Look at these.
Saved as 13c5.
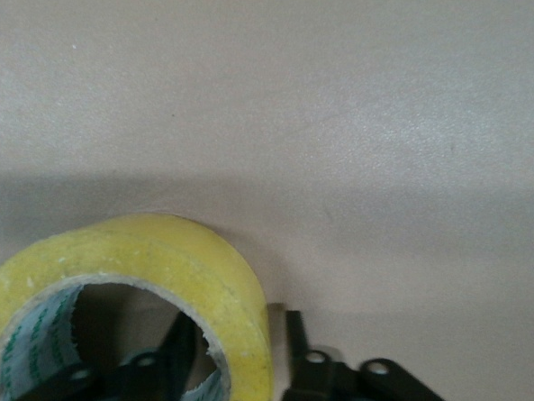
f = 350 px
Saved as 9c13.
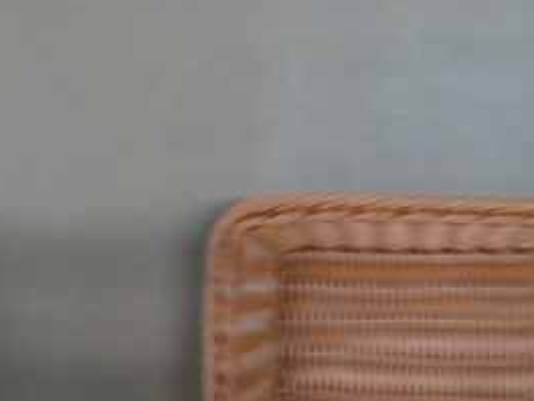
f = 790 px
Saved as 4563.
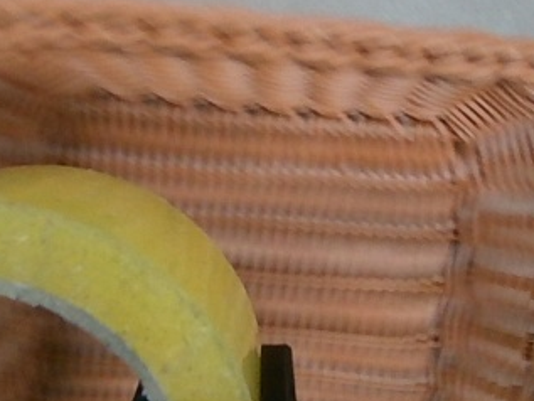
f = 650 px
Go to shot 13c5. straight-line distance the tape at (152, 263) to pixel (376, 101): 0.111 m
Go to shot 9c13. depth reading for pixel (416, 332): 0.474 m
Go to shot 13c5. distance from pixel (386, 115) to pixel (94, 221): 0.136 m
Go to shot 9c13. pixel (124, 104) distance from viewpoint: 0.479 m
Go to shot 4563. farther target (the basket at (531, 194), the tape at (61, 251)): the basket
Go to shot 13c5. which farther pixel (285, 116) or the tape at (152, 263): pixel (285, 116)
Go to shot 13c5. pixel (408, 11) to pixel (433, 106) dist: 0.040 m
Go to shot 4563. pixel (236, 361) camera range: 0.125 m
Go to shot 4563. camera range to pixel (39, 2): 0.199 m
